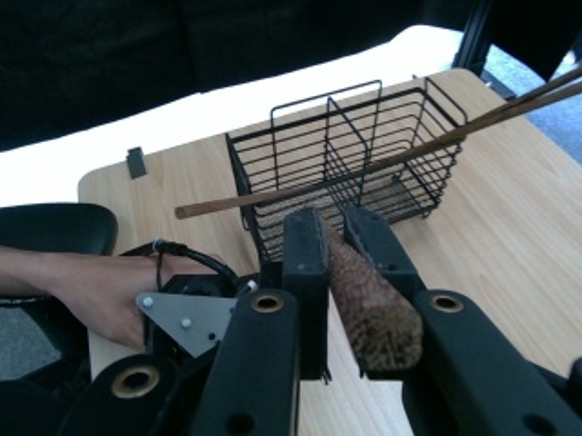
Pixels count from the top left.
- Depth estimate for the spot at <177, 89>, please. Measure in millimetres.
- It's about 1262 millimetres away.
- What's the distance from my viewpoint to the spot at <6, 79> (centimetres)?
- 103.1 centimetres from the camera.
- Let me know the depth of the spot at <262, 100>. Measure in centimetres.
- Estimated at 141.3 centimetres.
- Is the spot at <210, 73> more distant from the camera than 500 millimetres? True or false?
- True.
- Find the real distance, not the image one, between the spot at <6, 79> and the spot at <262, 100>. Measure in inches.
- Around 29.5 inches, point to point.
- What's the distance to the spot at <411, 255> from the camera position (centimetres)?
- 42.2 centimetres or so.
